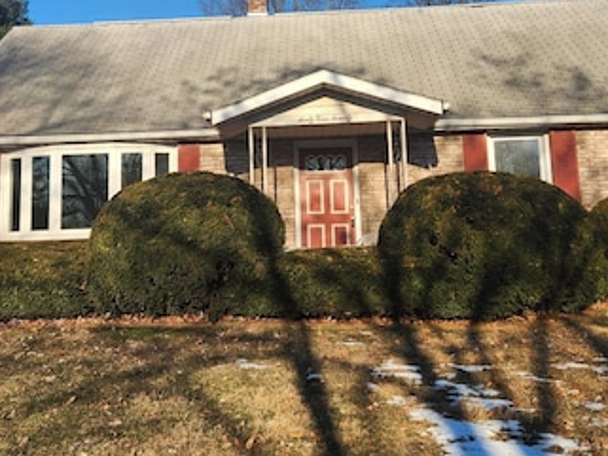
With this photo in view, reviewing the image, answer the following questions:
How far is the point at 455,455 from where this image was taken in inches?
197

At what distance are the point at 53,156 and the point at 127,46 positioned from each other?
187 inches

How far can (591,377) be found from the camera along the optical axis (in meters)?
6.77

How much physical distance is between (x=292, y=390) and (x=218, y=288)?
3189 millimetres

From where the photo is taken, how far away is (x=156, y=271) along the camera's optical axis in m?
9.11

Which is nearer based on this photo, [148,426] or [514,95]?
[148,426]

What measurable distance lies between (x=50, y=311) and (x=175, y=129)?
16.4ft

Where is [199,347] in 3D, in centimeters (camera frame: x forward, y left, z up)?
(788, 113, -126)

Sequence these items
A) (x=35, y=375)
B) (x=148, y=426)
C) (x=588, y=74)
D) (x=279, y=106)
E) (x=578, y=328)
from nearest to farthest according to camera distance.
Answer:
(x=148, y=426)
(x=35, y=375)
(x=578, y=328)
(x=279, y=106)
(x=588, y=74)

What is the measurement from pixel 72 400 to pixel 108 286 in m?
3.24

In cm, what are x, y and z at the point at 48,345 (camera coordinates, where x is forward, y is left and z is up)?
(802, 285, -130)

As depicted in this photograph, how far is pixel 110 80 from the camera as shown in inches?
607

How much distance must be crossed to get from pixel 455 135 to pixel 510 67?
8.95 ft

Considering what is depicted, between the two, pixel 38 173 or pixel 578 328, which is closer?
pixel 578 328

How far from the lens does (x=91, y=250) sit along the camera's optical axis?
9.30 m

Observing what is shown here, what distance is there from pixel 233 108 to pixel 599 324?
242 inches

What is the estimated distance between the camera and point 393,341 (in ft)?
27.0

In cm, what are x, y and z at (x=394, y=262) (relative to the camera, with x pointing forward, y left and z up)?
(933, -111, -40)

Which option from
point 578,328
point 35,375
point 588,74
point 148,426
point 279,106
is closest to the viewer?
point 148,426

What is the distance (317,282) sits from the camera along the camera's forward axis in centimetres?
922

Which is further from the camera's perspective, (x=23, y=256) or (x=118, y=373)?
(x=23, y=256)

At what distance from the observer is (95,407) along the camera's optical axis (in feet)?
19.4

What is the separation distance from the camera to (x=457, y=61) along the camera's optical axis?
1558cm
